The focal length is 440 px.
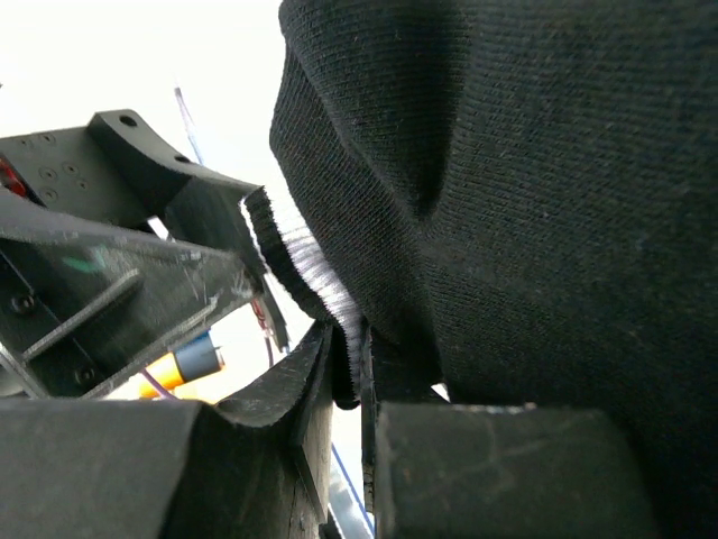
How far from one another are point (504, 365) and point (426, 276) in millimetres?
22

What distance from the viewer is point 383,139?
0.263 ft

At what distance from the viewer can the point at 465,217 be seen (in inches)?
2.99

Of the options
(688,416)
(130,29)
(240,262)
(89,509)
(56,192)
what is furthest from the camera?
(130,29)

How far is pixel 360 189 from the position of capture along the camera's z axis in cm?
9.6

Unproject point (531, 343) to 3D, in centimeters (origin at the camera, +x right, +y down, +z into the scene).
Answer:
(2.7, 1.3, 7.4)

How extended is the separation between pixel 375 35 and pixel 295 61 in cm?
2.4

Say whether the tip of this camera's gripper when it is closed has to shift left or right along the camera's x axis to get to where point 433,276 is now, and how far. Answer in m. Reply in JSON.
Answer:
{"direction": "right", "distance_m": 0.018}

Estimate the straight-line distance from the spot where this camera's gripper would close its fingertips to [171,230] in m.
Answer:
0.104

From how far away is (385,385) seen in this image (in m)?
0.083

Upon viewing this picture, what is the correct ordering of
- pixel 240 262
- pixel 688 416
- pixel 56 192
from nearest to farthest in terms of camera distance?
1. pixel 688 416
2. pixel 240 262
3. pixel 56 192

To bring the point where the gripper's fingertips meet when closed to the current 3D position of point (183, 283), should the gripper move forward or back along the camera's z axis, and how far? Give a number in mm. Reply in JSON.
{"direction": "back", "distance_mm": 25}

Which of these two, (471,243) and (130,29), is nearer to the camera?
(471,243)

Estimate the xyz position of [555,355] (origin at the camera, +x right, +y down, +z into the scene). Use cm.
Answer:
(3.0, 1.4, 7.1)

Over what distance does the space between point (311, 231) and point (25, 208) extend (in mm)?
95

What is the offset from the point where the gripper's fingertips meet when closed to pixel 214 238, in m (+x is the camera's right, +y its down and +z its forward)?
(-0.061, -0.031, 0.040)

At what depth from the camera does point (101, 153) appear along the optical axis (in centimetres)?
19.9

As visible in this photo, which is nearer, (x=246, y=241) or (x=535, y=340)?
(x=535, y=340)

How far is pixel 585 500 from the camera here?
0.029m

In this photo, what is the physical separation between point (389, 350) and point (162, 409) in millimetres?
75

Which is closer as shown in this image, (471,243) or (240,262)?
(471,243)

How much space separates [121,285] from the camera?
5.14 inches

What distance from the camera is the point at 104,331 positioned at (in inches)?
5.61

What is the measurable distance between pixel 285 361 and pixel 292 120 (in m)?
0.054

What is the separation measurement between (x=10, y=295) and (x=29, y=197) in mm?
49

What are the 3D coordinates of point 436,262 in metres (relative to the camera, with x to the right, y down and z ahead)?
(0.013, -0.001, 0.086)

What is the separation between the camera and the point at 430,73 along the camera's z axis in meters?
0.073
